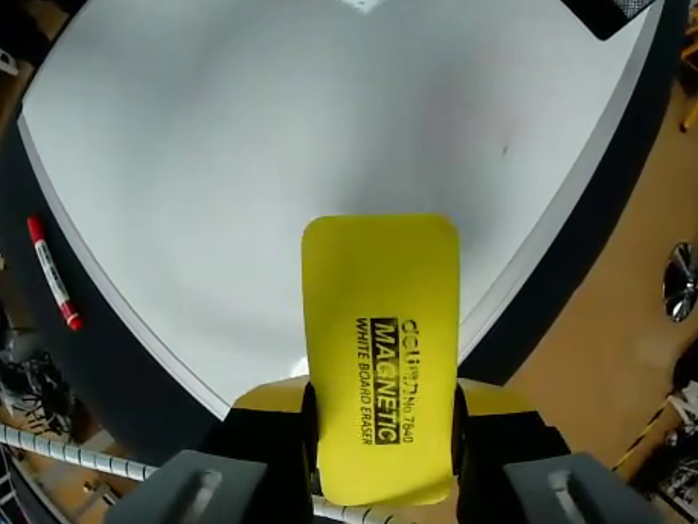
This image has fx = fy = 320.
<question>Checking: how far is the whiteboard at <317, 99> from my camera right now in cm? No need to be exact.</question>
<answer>19 centimetres</answer>
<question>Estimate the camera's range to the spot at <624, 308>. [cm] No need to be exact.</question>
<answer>20 centimetres</answer>
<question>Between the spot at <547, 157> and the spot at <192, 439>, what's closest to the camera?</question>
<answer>the spot at <547, 157></answer>
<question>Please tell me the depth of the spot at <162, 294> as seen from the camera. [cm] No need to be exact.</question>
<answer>21 centimetres</answer>
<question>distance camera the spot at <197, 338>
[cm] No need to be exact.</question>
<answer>21 centimetres</answer>
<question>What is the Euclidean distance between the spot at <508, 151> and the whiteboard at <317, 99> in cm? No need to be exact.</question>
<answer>13 centimetres</answer>
